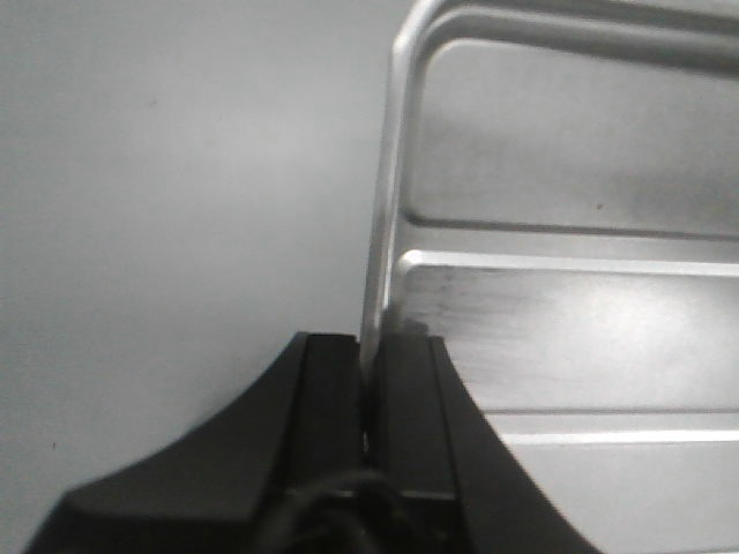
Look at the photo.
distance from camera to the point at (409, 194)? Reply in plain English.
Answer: Measured from the camera, the point at (409, 194) is 15.2 cm away.
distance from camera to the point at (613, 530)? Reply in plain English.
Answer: Measured from the camera, the point at (613, 530) is 18.1 cm away.
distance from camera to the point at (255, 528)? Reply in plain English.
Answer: Measured from the camera, the point at (255, 528) is 5.8 cm away.
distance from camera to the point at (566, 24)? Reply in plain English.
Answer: Measured from the camera, the point at (566, 24) is 14.1 cm away.
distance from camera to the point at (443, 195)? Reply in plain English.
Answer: Measured from the camera, the point at (443, 195) is 15.3 cm away.
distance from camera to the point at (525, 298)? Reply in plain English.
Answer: Measured from the camera, the point at (525, 298) is 16.0 cm away.
